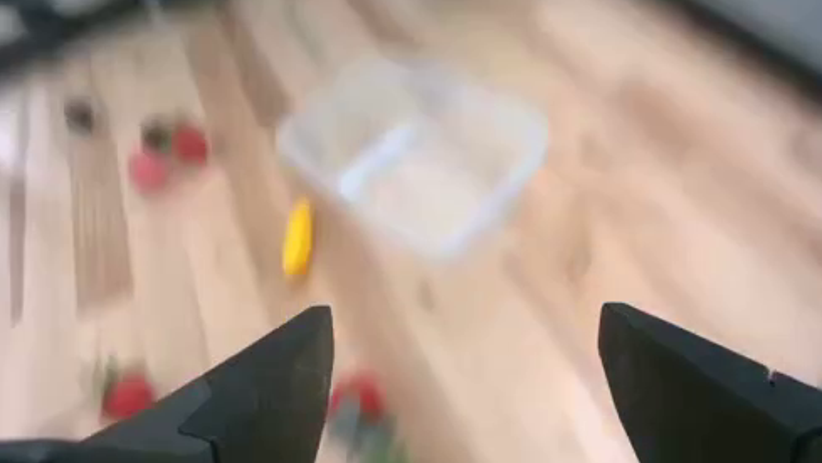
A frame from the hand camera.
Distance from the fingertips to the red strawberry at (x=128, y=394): 31 cm.
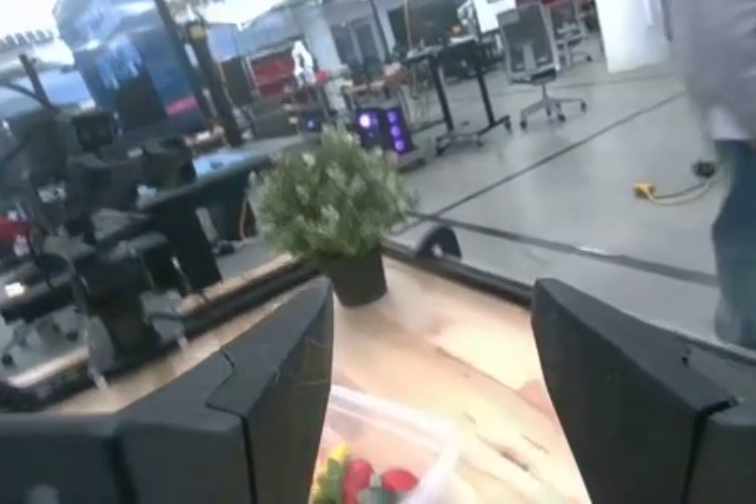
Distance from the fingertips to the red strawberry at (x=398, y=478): 29 cm.
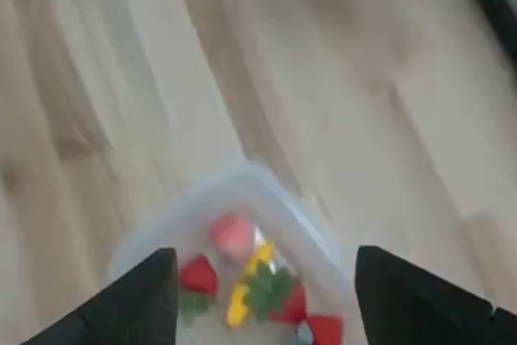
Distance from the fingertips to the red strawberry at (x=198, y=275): 21 cm.
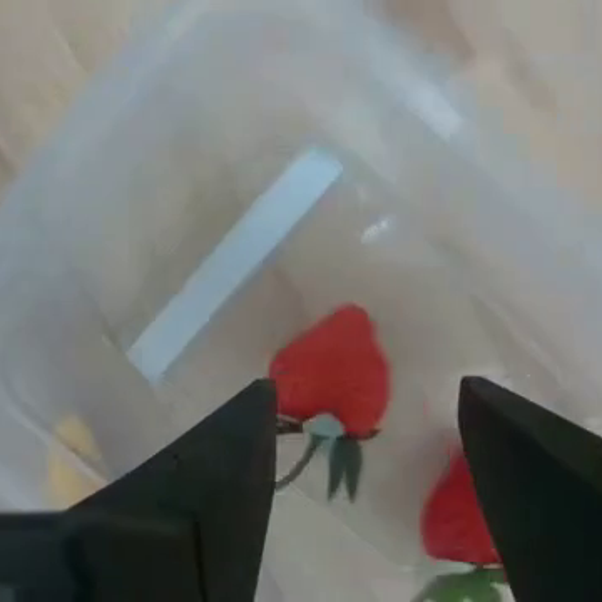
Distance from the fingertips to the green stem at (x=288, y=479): 7 cm.
